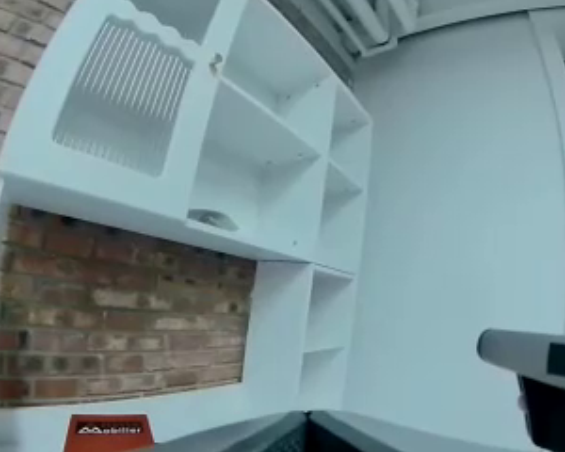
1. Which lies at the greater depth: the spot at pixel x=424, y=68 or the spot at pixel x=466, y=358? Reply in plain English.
The spot at pixel x=424, y=68, it's more distant.
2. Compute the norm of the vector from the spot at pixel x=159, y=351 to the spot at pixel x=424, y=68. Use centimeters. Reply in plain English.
Approximately 173.4 cm.
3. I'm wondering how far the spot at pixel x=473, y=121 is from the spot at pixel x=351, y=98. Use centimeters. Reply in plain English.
About 61.7 cm apart.
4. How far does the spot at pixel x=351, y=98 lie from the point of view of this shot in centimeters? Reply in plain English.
The depth is 99.0 cm.
